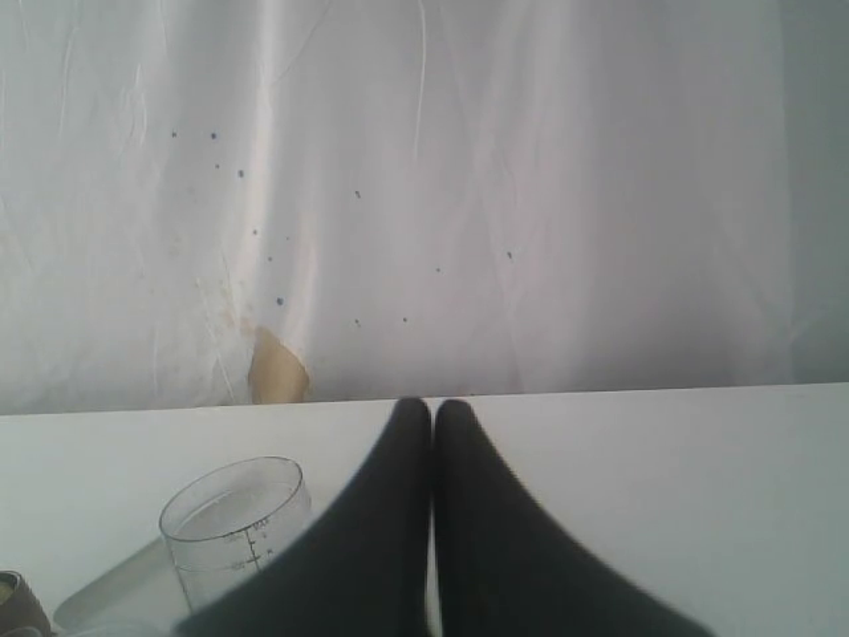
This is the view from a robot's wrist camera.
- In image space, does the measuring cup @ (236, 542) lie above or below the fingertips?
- Below.
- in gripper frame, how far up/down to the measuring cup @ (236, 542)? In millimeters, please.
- Down: 219 mm.
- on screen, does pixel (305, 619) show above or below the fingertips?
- Below.
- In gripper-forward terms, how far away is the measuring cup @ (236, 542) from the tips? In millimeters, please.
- 233 mm.
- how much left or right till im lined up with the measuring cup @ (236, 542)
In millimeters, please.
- Left: 116 mm.
